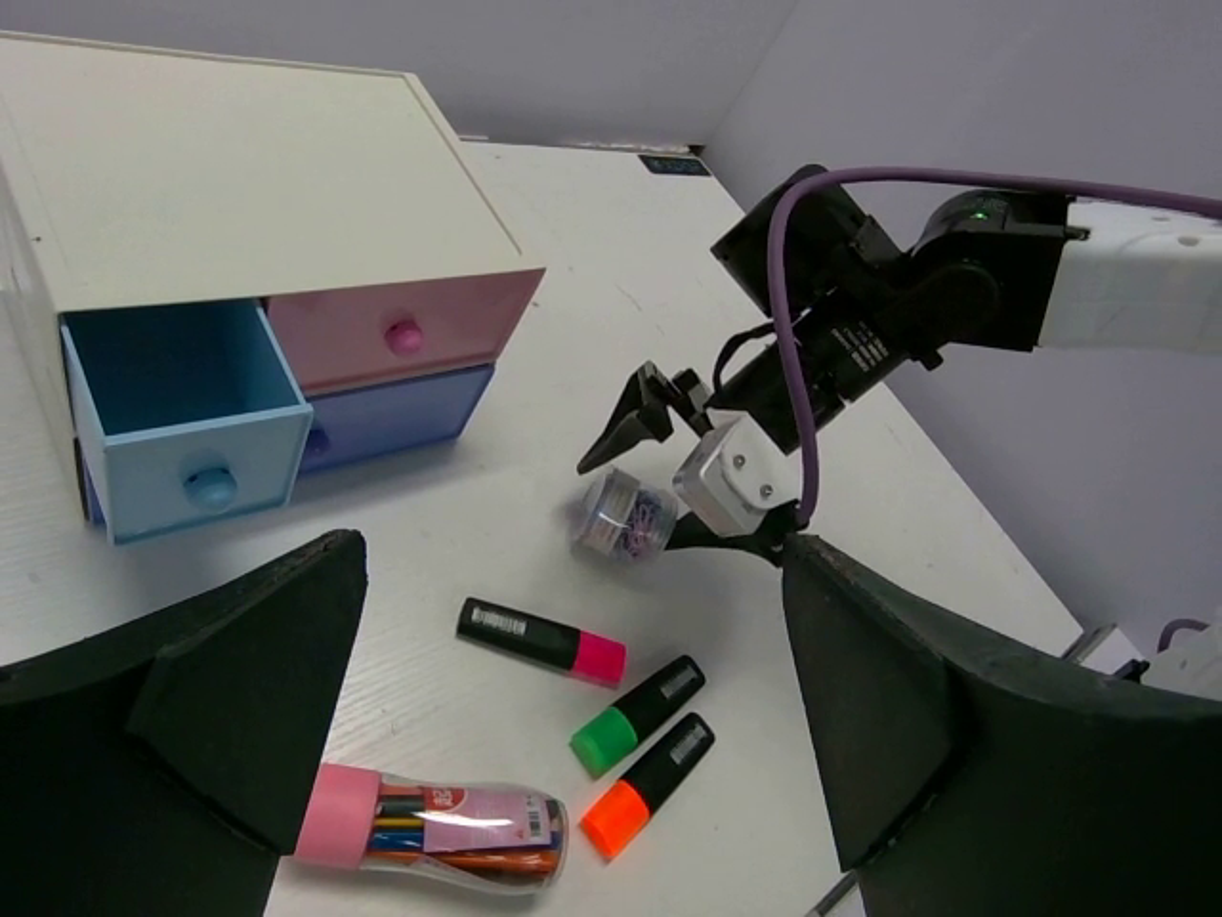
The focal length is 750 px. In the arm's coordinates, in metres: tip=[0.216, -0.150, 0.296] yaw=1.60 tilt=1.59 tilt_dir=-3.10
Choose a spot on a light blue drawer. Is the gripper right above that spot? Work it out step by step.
Light blue drawer: pixel (155, 373)
Spot straight below the gripper: (326, 841)
Error right in the picture ≈ -0.132 m
Error up in the picture ≈ 0.170 m
Picture right, in the arm's axes = (cos(yaw), sin(yaw)) = (cos(1.60), sin(1.60)) = (-0.029, 1.000)
Picture up, in the arm's axes = (-sin(yaw), cos(yaw)) = (-1.000, -0.029)
Move = error right × picture right + error up × picture up = -0.132 × (-0.029, 1.000) + 0.170 × (-1.000, -0.029) = (-0.166, -0.137) m
New position = tip + move = (0.216, -0.150) + (-0.166, -0.137) = (0.050, -0.287) m
Length of the move = √((-0.166)² + (-0.137)²) = 0.215 m
Lined up (within 0.02 m)? 0.215 ≥ 0.02, so no
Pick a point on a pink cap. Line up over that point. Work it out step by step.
Pink cap: pixel (333, 839)
Spot straight below the gripper: (326, 841)
Error right in the picture ≈ 0.002 m
Error up in the picture ≈ 0.001 m
Picture right, in the arm's axes = (cos(yaw), sin(yaw)) = (cos(1.60), sin(1.60)) = (-0.029, 1.000)
Picture up, in the arm's axes = (-sin(yaw), cos(yaw)) = (-1.000, -0.029)
Move = error right × picture right + error up × picture up = 0.002 × (-0.029, 1.000) + 0.001 × (-1.000, -0.029) = (-0.001, 0.002) m
New position = tip + move = (0.216, -0.150) + (-0.001, 0.002) = (0.215, -0.148) m
Length of the move = √((-0.001)² + 0.002²) = 0.002 m
Lined up before the move (within 0.02 m)? 0.002 < 0.02, so yes
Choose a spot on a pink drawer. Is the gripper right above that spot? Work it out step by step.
Pink drawer: pixel (367, 335)
Spot straight below the gripper: (326, 841)
Error right in the picture ≈ -0.048 m (measured in the arm's xy plane; from this camera angle, the point appears right of the landing spot)
Error up in the picture ≈ 0.211 m
Picture right, in the arm's axes = (cos(yaw), sin(yaw)) = (cos(1.60), sin(1.60)) = (-0.029, 1.000)
Picture up, in the arm's axes = (-sin(yaw), cos(yaw)) = (-1.000, -0.029)
Move = error right × picture right + error up × picture up = -0.048 × (-0.029, 1.000) + 0.211 × (-1.000, -0.029) = (-0.210, -0.054) m
New position = tip + move = (0.216, -0.150) + (-0.210, -0.054) = (0.006, -0.204) m
Length of the move = √((-0.210)² + (-0.054)²) = 0.217 m
Lined up (within 0.02 m)? 0.217 ≥ 0.02, so no
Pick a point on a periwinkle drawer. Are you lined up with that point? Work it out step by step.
Periwinkle drawer: pixel (417, 411)
Spot straight below the gripper: (326, 841)
Error right in the picture ≈ -0.006 m (measured in the arm's xy plane; from this camera angle, the point appears right of the landing spot)
Error up in the picture ≈ 0.242 m
Picture right, in the arm's axes = (cos(yaw), sin(yaw)) = (cos(1.60), sin(1.60)) = (-0.029, 1.000)
Picture up, in the arm's axes = (-sin(yaw), cos(yaw)) = (-1.000, -0.029)
Move = error right × picture right + error up × picture up = -0.006 × (-0.029, 1.000) + 0.242 × (-1.000, -0.029) = (-0.242, -0.013) m
New position = tip + move = (0.216, -0.150) + (-0.242, -0.013) = (-0.026, -0.163) m
Length of the move = √((-0.242)² + (-0.013)²) = 0.242 m
Lined up (within 0.02 m)? 0.242 ≥ 0.02, so no
